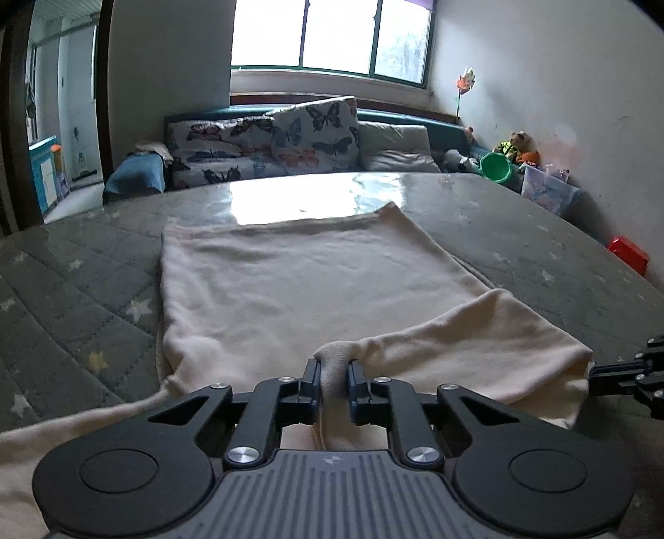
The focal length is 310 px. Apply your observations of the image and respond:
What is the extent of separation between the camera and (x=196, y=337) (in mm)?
194

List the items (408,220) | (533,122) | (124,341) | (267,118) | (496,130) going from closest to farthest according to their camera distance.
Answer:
(124,341), (408,220), (267,118), (533,122), (496,130)

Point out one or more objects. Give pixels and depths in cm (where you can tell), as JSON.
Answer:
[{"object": "quilted grey table cover", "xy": [74, 290], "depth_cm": 22.3}, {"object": "red box", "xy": [629, 253]}, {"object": "green bowl", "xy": [495, 165], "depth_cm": 192.7}, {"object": "cream garment", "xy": [290, 282], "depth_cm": 26.6}]

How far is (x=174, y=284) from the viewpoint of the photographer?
229 mm

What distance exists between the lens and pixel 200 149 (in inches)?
55.20

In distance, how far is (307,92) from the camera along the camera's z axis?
2.192 m

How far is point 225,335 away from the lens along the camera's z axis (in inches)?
8.16

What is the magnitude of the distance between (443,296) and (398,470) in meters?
0.231

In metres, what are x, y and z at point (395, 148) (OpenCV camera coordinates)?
(0.415, -0.971, 1.887)

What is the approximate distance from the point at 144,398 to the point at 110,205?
0.387 meters

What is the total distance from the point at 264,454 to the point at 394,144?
2132 millimetres

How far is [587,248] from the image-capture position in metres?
0.435

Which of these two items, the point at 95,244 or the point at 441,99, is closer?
the point at 95,244

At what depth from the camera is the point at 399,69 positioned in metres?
2.460

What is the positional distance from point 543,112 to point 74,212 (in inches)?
150.64

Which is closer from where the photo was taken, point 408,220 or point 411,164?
point 408,220

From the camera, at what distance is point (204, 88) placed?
144.3 centimetres

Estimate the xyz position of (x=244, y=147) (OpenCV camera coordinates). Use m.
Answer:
(-0.486, -0.792, 1.507)
